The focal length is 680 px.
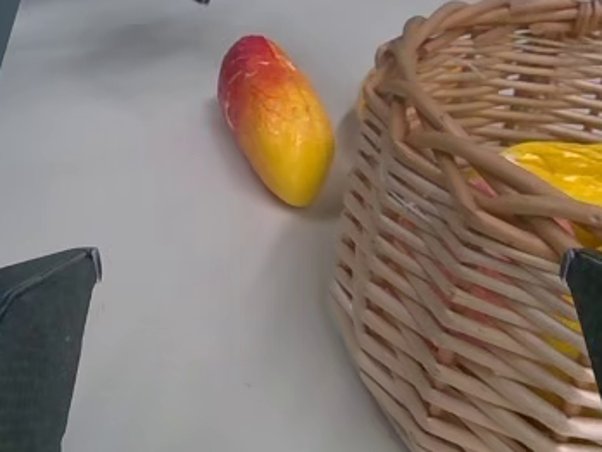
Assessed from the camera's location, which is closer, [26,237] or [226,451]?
[226,451]

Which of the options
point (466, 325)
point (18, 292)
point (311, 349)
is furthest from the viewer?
point (311, 349)

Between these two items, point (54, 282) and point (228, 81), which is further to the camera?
point (228, 81)

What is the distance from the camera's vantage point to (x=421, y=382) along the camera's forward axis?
7.75 inches

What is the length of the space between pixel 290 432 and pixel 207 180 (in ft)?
0.547

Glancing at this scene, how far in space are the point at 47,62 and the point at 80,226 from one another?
0.185 meters

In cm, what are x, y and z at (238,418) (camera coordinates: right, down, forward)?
(-2.1, 6.3, 22.4)

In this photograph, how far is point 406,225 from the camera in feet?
0.633

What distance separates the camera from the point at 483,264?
0.166 meters

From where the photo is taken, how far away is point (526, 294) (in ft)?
0.534

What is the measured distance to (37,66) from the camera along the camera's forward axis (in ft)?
1.430

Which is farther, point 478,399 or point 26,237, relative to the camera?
point 26,237

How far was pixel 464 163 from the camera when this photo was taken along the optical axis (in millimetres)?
172

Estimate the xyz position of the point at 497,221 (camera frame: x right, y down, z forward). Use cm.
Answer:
(4.6, -0.1, 15.9)

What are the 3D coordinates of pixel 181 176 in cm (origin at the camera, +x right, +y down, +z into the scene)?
(-6.3, -2.6, 35.4)

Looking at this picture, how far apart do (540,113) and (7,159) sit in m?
0.265

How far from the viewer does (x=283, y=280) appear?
29.1cm

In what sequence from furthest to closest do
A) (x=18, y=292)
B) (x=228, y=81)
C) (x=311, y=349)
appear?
(x=228, y=81) > (x=311, y=349) > (x=18, y=292)

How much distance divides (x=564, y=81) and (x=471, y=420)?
19.4 centimetres

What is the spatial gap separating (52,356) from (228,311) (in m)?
0.186

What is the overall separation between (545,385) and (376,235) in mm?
66

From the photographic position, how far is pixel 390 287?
20.8 cm

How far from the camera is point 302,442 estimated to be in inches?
8.61
